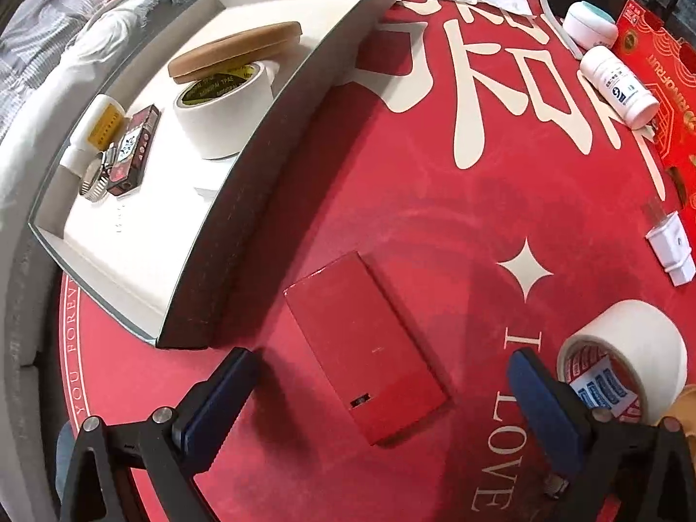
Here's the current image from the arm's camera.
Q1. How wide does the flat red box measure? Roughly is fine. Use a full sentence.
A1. The real width of the flat red box is roughly 34 mm.

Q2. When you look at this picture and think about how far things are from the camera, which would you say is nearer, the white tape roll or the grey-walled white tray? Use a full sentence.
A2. Of the white tape roll and the grey-walled white tray, the camera is closer to the white tape roll.

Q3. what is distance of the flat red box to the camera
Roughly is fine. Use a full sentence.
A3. Judging by eye, the flat red box is 104 mm from the camera.

